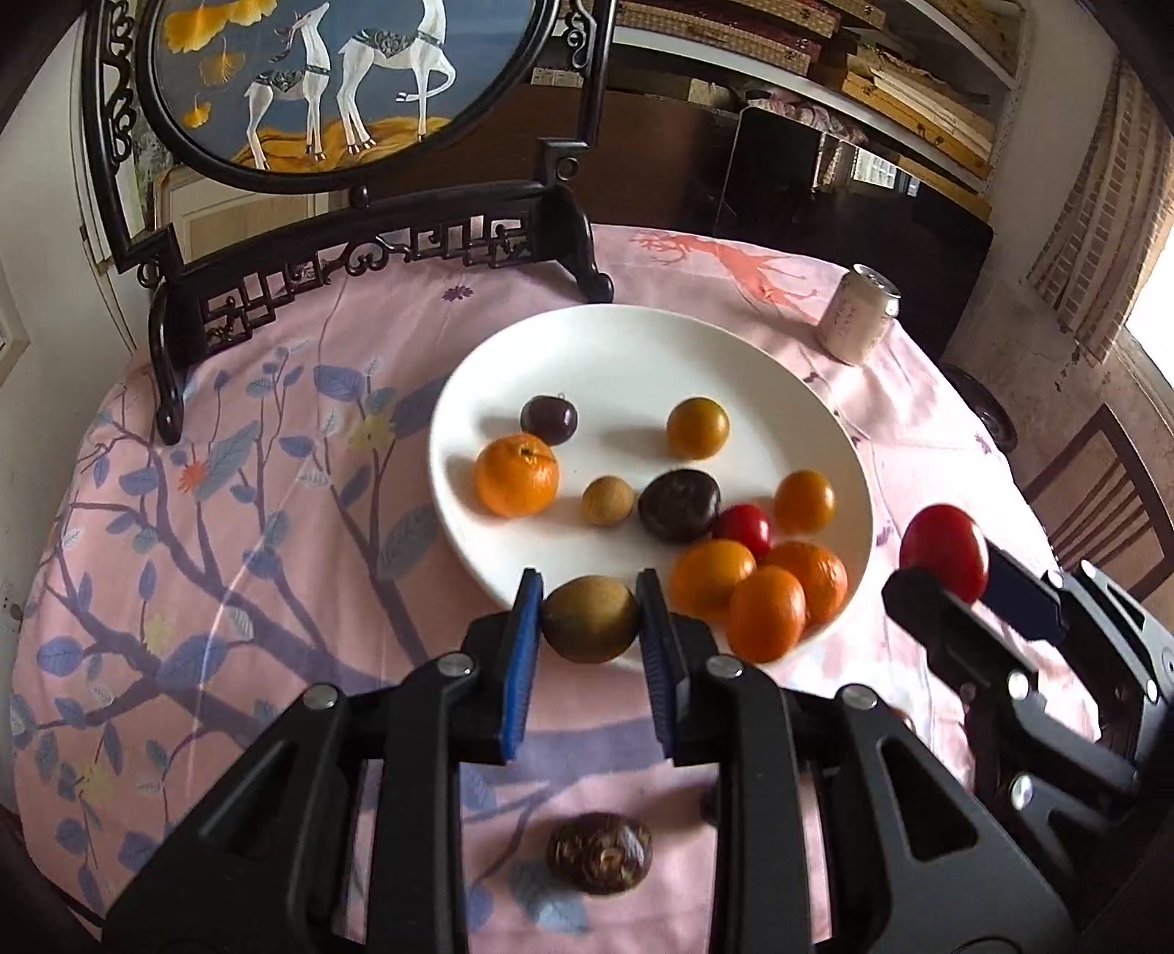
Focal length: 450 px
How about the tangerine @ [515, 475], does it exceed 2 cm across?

Yep

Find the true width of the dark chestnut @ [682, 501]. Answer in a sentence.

The span of the dark chestnut @ [682, 501] from edge to edge is 3.7 cm.

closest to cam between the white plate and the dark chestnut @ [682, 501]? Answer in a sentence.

Between the white plate and the dark chestnut @ [682, 501], the one more in the foreground is the dark chestnut.

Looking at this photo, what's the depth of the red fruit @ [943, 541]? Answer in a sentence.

The camera's distance to the red fruit @ [943, 541] comes out to 9.1 cm.

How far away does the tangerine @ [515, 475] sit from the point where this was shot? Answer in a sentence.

From the viewpoint of this photo, the tangerine @ [515, 475] is 20.0 cm away.

